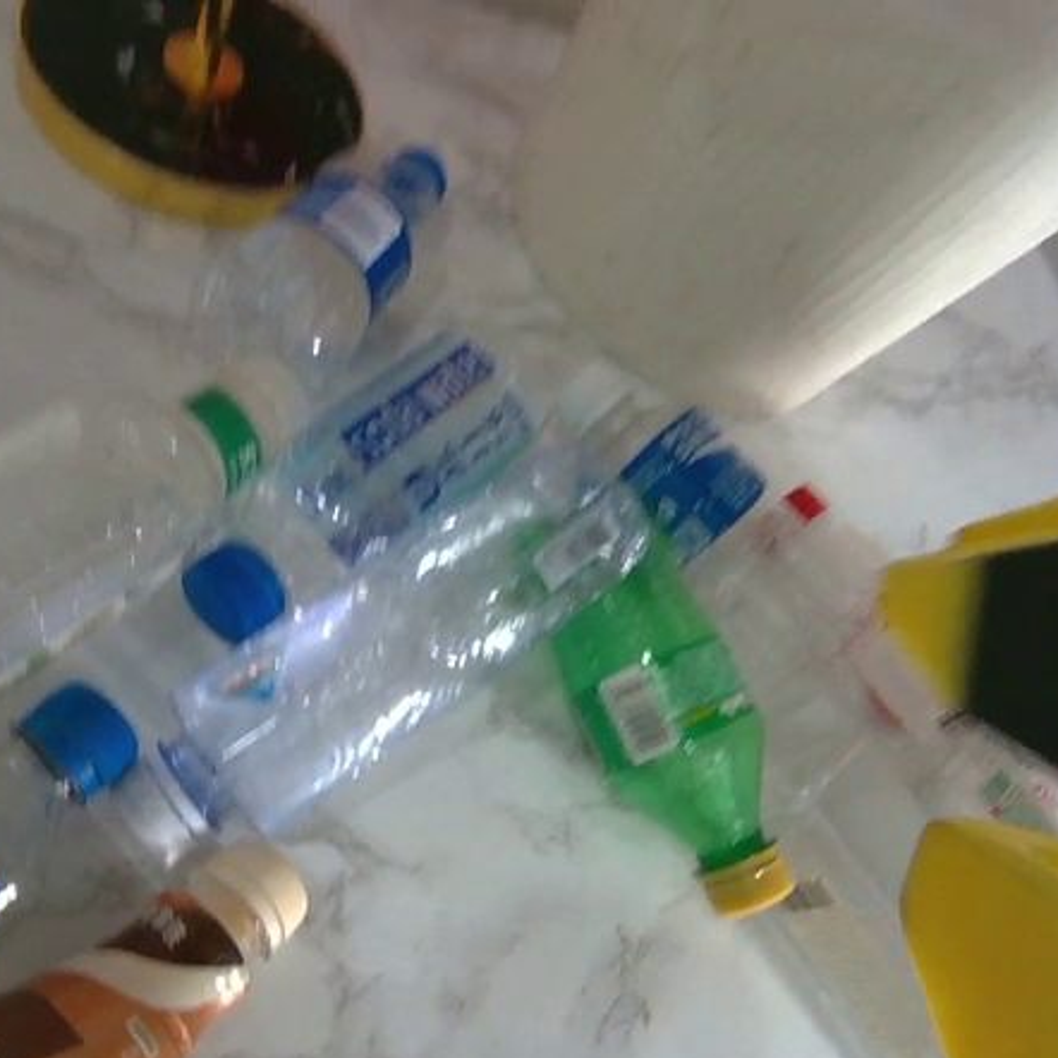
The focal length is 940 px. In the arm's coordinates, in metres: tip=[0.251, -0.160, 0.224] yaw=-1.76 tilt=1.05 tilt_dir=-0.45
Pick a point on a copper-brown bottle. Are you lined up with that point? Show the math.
Copper-brown bottle: pixel (118, 1006)
Spot straight below the gripper: (153, 972)
Offset right in the image ~ -0.009 m
Offset up in the image ~ -0.009 m
Image right, in the arm's axes = (cos(yaw), sin(yaw)) = (cos(-1.76), sin(-1.76)) = (-0.188, -0.982)
Image up, in the arm's axes = (-sin(yaw), cos(yaw)) = (0.982, -0.188)
Move = offset right * image right + offset up * image up = -0.009 * (-0.188, -0.982) + (-0.009) * (0.982, -0.188) = (-0.007, 0.011) m
Goal = tip + move = (0.251, -0.160) + (-0.007, 0.011) = (0.244, -0.149) m
Length of the move = sqrt((-0.007)**2 + 0.011**2) = 0.013 m
Lined up (within 0.02 m)? 0.013 < 0.02, so yes
